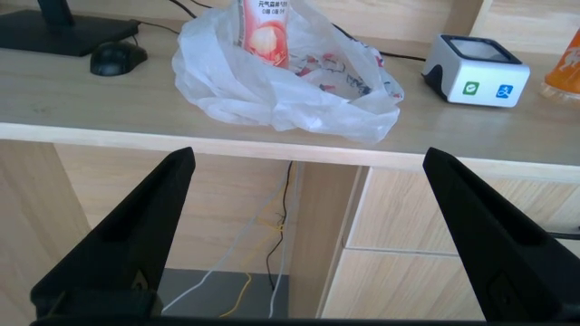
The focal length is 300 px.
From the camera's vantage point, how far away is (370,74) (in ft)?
1.190

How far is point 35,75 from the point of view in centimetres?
36.7

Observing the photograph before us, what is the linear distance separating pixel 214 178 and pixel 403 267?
2.057 feet

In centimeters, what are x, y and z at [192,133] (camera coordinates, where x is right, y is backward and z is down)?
(-9.0, -28.1, -3.3)

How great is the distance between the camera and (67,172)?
35.03 inches

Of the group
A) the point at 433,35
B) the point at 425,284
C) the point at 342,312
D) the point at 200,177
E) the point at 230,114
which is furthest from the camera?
the point at 200,177

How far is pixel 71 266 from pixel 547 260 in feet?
0.379

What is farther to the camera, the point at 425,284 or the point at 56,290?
the point at 425,284

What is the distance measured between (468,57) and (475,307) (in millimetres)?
366

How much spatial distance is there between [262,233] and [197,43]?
2.562 feet

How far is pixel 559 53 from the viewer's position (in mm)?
709

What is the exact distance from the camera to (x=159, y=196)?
0.094 meters

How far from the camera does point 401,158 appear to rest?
0.284 m

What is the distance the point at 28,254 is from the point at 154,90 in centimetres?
77.2

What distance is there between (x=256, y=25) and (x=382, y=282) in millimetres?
368

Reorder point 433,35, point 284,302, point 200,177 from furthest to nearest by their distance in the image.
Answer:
point 284,302, point 200,177, point 433,35

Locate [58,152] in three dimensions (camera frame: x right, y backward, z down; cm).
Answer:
(-65.2, -84.6, -4.7)

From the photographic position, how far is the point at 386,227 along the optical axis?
13.89 inches

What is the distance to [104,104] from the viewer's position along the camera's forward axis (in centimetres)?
31.8

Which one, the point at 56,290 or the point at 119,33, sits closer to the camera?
the point at 56,290

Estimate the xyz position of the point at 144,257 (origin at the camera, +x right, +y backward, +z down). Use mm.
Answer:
(-40, -83, 25)

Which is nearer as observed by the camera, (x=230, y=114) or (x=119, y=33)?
(x=230, y=114)

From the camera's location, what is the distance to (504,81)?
14.95 inches
